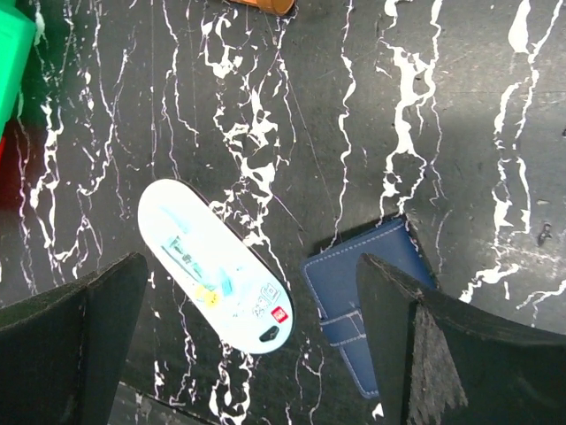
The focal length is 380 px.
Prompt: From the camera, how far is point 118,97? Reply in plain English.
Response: Point 118,97 appears at a camera distance of 31.5 cm.

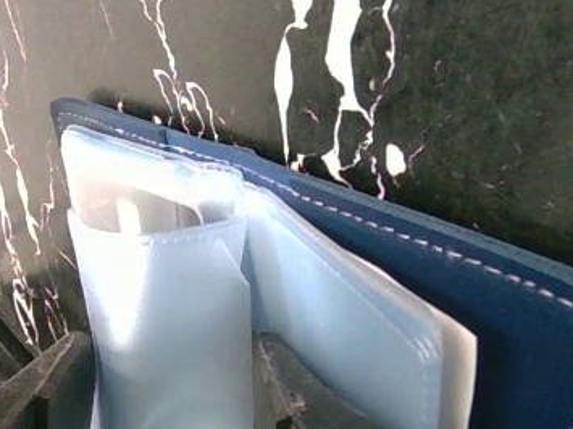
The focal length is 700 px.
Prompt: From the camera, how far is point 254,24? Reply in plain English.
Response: Point 254,24 appears at a camera distance of 12.6 cm.

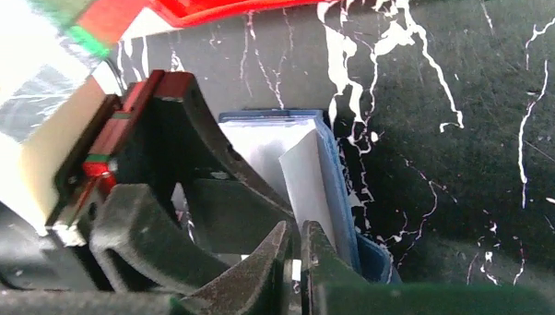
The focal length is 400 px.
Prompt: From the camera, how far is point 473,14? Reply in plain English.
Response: Point 473,14 appears at a camera distance of 14.3 cm.

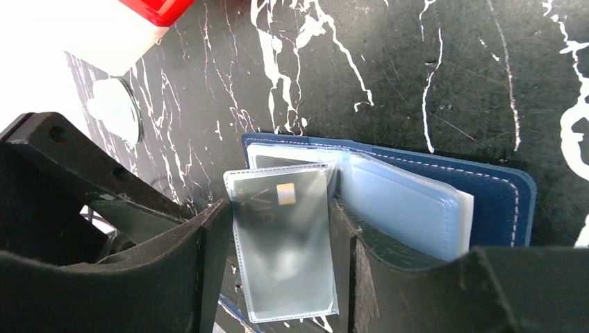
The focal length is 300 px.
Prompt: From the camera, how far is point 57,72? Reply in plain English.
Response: Point 57,72 appears at a camera distance of 56.3 cm.

